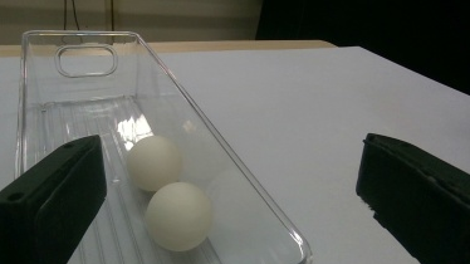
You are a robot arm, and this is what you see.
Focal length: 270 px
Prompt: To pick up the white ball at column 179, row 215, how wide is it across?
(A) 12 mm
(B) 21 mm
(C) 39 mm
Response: (C)

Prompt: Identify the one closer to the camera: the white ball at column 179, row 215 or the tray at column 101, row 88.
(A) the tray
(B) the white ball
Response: (B)

